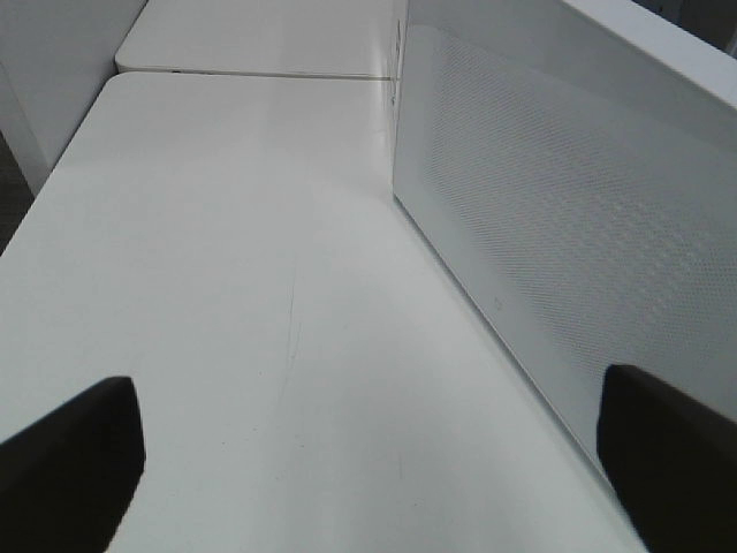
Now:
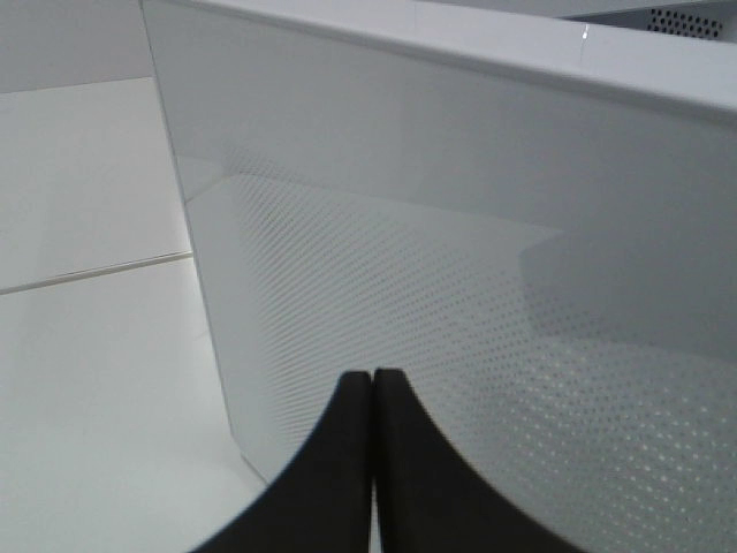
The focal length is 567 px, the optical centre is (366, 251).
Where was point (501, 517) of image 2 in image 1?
on the gripper
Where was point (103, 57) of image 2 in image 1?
out of view
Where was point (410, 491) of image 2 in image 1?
on the gripper
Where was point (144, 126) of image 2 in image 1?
out of view
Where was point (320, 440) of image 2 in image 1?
on the gripper
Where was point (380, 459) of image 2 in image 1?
on the gripper
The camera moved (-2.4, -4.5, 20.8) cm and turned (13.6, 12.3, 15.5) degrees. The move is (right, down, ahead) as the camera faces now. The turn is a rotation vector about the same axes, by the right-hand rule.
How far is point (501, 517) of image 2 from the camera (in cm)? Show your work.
Same point in image 1: it moves with the camera, so can't triangulate
Depth by eye ≈ 6.8 cm
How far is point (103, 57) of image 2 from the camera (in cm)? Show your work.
Same point in image 1: out of view, so can't triangulate
Depth by eye ≈ 76.0 cm
